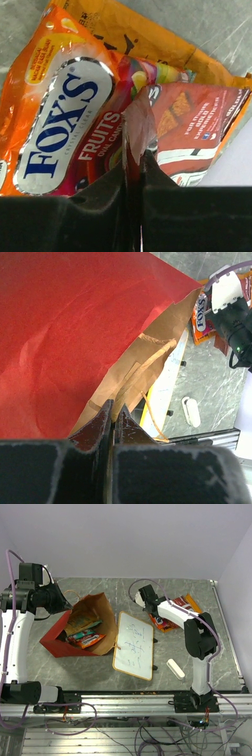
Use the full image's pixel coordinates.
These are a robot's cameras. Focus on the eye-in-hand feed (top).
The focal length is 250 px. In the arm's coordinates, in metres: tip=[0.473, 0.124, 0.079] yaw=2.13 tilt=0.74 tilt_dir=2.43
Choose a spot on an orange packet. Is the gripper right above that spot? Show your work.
Orange packet: pixel (126, 32)
Where the gripper would land: (114, 125)
Error right in the image ≈ 0.034 m
Error up in the image ≈ 0.046 m
Image right, in the arm's axes = (cos(yaw), sin(yaw)) = (cos(2.13), sin(2.13)) = (-0.531, 0.848)
Image up, in the arm's axes = (-sin(yaw), cos(yaw)) = (-0.848, -0.531)
Move = error right * image right + error up * image up = 0.034 * (-0.531, 0.848) + 0.046 * (-0.848, -0.531) = (-0.057, 0.004) m
Target = tip + move = (0.473, 0.124) + (-0.057, 0.004) = (0.416, 0.128) m
Distance to move = sqrt((-0.057)^2 + 0.004^2) = 0.057 m
Lined up (within 0.02 m)? 0.057 >= 0.02, so no
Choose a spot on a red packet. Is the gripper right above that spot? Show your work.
Red packet: pixel (195, 130)
Where the gripper would land: (114, 125)
Error right in the image ≈ 0.075 m
Error up in the image ≈ -0.040 m
Image right, in the arm's axes = (cos(yaw), sin(yaw)) = (cos(2.13), sin(2.13)) = (-0.531, 0.848)
Image up, in the arm's axes = (-sin(yaw), cos(yaw)) = (-0.848, -0.531)
Move = error right * image right + error up * image up = 0.075 * (-0.531, 0.848) + (-0.040) * (-0.848, -0.531) = (-0.006, 0.085) m
Target = tip + move = (0.473, 0.124) + (-0.006, 0.085) = (0.467, 0.209) m
Distance to move = sqrt((-0.006)^2 + 0.085^2) = 0.085 m
Lined up (within 0.02 m)? 0.085 >= 0.02, so no
